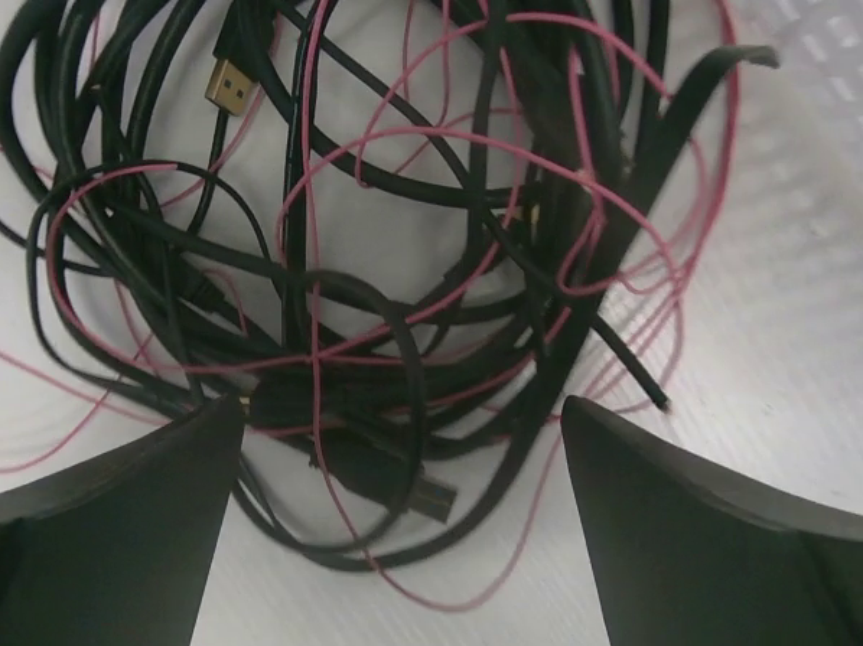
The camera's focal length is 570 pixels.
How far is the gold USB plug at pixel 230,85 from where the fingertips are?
Measured from the fingertips, the gold USB plug at pixel 230,85 is 0.134 m away.

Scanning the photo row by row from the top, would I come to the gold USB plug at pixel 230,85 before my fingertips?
Yes.

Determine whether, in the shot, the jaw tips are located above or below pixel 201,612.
In the shot, the jaw tips are above pixel 201,612.

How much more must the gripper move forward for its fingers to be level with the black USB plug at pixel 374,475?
The approach depth from the fingertips to the black USB plug at pixel 374,475 is about 0.010 m.

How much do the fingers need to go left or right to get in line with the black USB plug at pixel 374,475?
The TCP must translate sideways to align with the black USB plug at pixel 374,475, by 0.010 m left.

